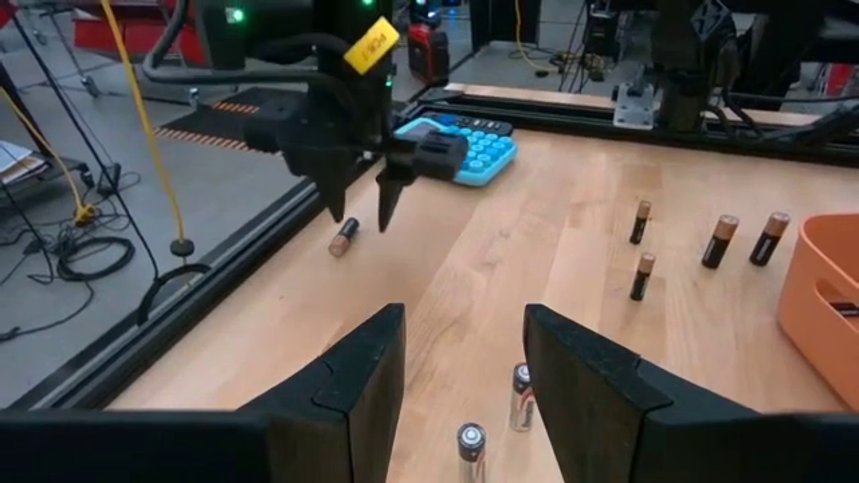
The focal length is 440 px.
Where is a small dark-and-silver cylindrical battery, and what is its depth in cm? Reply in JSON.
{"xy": [780, 219], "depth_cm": 35.9}
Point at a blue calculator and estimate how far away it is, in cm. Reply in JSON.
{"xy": [493, 148], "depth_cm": 53.2}
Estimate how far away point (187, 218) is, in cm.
207.8
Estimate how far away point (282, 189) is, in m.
2.25
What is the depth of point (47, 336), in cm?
150.6
